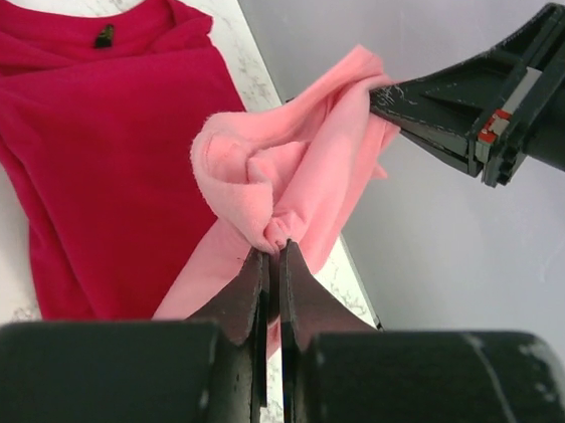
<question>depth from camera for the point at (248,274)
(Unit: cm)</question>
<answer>~10.7 centimetres</answer>
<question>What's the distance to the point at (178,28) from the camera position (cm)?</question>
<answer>~33.7 centimetres</answer>
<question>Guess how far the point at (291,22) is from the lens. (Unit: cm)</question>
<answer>~47.0 centimetres</answer>
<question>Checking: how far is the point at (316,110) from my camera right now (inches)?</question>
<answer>~9.3 inches</answer>
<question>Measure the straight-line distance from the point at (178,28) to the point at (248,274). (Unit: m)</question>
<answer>~0.301 metres</answer>
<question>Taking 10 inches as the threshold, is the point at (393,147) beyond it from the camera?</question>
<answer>Yes</answer>
